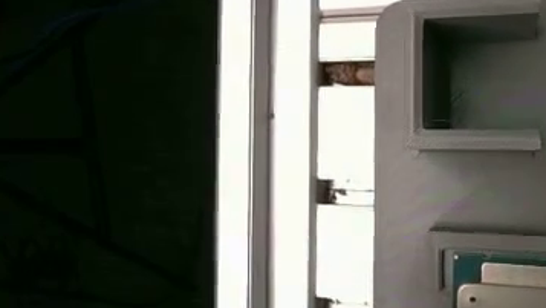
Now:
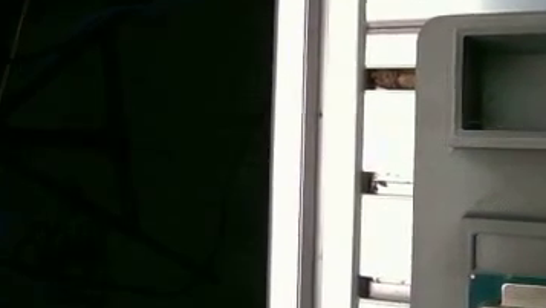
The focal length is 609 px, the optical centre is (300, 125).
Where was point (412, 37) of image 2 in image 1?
[370, 25]
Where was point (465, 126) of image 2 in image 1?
[429, 124]
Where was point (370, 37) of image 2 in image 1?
[324, 27]
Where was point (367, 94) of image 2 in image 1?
[322, 91]
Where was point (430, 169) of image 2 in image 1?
[392, 174]
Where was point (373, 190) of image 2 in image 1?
[332, 200]
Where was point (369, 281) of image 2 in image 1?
[328, 302]
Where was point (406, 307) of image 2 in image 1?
out of view
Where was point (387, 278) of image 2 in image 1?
[347, 299]
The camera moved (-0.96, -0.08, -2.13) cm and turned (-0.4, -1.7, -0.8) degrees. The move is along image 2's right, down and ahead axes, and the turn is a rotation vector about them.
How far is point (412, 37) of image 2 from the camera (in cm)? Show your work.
In image 1: (370, 25)
Lens distortion: small
Without the rotation = (370, 25) rotated by (0.4, 1.7, 0.8) degrees = (390, 21)
Disparity in x = 390 - 412 = -22 px
Pixels from centre = 390 - 300 = 90 px
Depth = (focal length * move right - pixels from centre * move ahead) / disparity = (609 * (-0.96) - 90 * (-2.13)) / (-22) = (-584.64 - (-191.7)) / (-22) = -392.94 / (-22) = 17.9 cm
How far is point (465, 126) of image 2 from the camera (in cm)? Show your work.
In image 1: (429, 124)
Lens distortion: small
Without the rotation = (429, 124) rotated by (0.4, 1.7, 0.8) degrees = (448, 122)
Disparity in x = 448 - 465 = -17 px
Pixels from centre = 448 - 300 = 148 px
Depth = (focal length * move right - pixels from centre * move ahead) / disparity = (609 * (-0.96) - 148 * (-2.13)) / (-17) = (-584.64 - (-315.24)) / (-17) = -269.4 / (-17) = 15.8 cm
